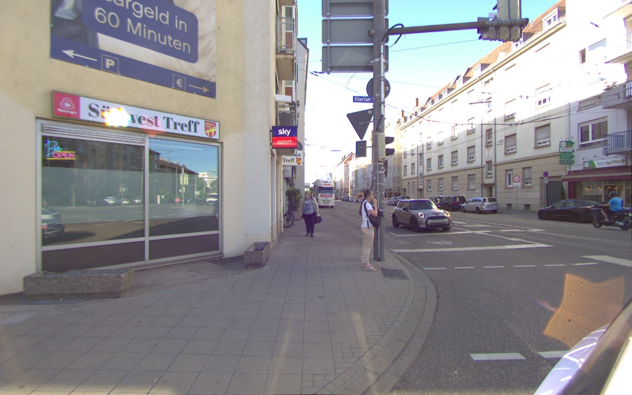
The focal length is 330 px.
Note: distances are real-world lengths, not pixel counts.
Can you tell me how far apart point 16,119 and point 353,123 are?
6.71 meters

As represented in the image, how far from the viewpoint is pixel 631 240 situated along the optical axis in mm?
10125

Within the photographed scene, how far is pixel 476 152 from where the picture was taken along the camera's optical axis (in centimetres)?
3823

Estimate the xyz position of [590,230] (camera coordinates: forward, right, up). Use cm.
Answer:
(1316, 1120, -142)

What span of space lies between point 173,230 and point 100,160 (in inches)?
211

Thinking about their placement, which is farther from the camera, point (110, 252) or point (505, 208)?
point (505, 208)

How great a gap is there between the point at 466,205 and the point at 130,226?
3249 cm

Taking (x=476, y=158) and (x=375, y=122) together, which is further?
(x=476, y=158)

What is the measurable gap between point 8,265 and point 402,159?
63.8m

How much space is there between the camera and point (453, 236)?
12.5 m

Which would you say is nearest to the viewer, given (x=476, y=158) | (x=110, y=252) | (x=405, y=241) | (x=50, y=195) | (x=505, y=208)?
(x=50, y=195)

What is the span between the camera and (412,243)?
1119 centimetres

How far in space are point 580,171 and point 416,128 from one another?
29.2 m

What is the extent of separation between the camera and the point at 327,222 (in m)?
17.5

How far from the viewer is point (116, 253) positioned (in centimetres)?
601

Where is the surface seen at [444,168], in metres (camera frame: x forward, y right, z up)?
(46.25, 18.77, 3.48)

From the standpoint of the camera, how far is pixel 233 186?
310 inches

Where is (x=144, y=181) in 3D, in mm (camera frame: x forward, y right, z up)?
(6428, -3301, 233)

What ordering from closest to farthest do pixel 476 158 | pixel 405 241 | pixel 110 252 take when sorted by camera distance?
pixel 110 252 → pixel 405 241 → pixel 476 158

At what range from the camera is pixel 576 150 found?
79.8 feet

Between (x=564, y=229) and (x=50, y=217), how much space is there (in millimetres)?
16857

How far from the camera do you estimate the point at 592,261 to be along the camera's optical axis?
7.20m
